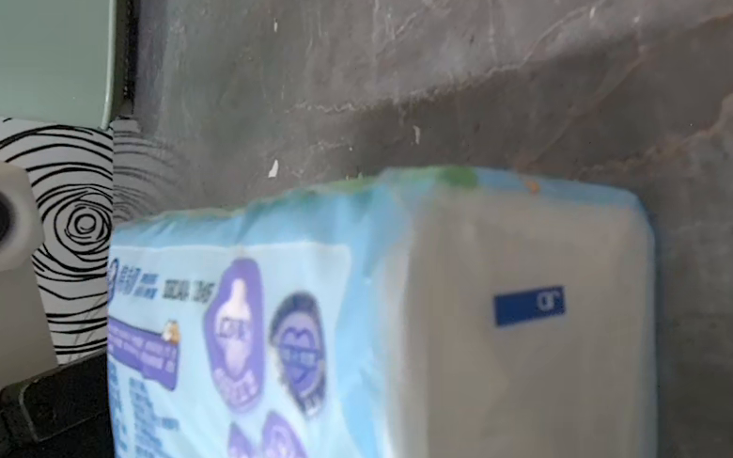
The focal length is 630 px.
Q1. Calculate the distance from point (49, 40) to point (19, 410). Answer in cm.
A1. 37.6 cm

Q2. What distance separates point (235, 408) from point (697, 323)? Answer in cm.
A2. 8.5 cm

Q3. What's the distance to point (459, 329) from the camera position? Answer in cm.
A3. 7.9 cm

Q4. What's the as-the-crow-flies distance from point (675, 78) to point (459, 329)? Answer in cm.
A4. 5.6 cm

Q5. Which is the closer of the two, point (675, 78) or point (19, 410)?
A5. point (675, 78)

Q6. What is the distance between the camera and point (331, 65)? Answer in cm.
A6. 22.5 cm

Q7. How far is point (697, 323) from me, looking through this camera? Answer in cm.
A7. 9.2 cm

Q8. Which object has the greater depth, point (49, 40) or point (235, 408)?
A8. point (49, 40)

